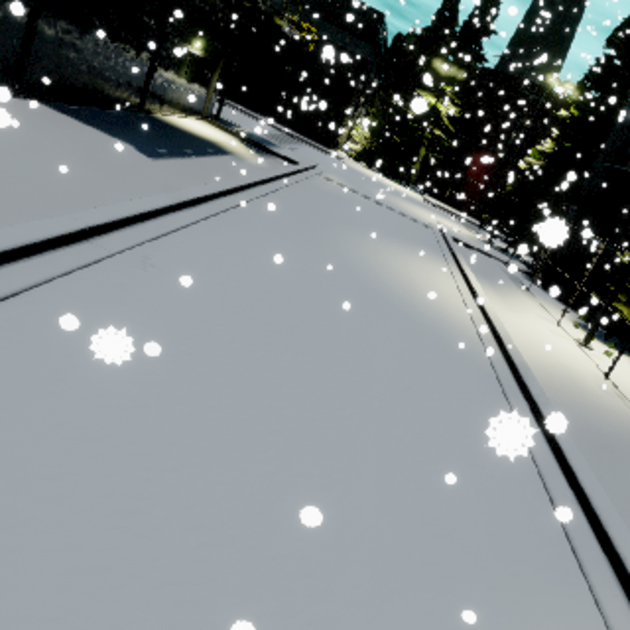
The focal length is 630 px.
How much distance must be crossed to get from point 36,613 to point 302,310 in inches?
300

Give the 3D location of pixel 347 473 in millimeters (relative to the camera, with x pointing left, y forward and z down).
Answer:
(-338, 6160, 1599)

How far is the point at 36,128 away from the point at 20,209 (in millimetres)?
5025

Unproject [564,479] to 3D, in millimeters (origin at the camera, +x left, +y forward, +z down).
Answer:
(-3411, 8032, 2243)

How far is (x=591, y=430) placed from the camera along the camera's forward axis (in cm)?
1158

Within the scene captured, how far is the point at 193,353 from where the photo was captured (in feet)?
24.5

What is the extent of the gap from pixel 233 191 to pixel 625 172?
1780 cm

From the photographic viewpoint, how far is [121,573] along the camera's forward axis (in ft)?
12.9

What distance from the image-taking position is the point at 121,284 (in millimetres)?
8619

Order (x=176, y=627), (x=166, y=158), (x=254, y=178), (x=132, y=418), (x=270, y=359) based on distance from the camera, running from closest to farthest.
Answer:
(x=176, y=627) < (x=132, y=418) < (x=270, y=359) < (x=166, y=158) < (x=254, y=178)

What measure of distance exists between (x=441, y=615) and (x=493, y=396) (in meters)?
6.42

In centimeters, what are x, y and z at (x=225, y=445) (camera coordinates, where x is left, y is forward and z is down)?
(80, 583, 123)

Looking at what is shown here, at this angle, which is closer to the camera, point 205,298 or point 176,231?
point 205,298

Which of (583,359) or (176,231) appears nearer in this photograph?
(176,231)

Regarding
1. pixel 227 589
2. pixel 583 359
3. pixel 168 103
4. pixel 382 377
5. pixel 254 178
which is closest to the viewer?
pixel 227 589

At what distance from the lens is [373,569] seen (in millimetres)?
4830

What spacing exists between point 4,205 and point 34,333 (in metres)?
4.65

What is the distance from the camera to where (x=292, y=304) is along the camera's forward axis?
10862mm

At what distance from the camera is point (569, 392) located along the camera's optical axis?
13188 millimetres

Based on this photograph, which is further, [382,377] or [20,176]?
[20,176]

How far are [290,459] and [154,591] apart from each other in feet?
7.44

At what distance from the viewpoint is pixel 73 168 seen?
44.9 ft

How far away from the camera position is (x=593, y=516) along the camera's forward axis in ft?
22.9
